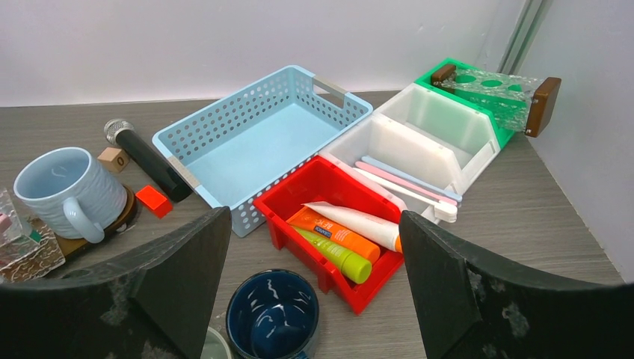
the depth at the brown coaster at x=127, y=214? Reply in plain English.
It's roughly 46.9 centimeters from the lens.
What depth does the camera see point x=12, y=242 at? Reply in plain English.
Roughly 35.8 centimeters from the viewpoint.
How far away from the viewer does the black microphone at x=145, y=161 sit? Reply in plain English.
Around 53.0 centimeters.
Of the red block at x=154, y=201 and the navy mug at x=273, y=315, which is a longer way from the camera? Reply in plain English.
The red block is more distant.
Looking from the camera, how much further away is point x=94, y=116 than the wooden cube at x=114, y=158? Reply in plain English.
The gap is 12.7 centimeters.
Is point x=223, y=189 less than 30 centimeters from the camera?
No
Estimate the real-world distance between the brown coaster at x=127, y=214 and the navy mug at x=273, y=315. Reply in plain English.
Straight line: 27.3 centimeters.
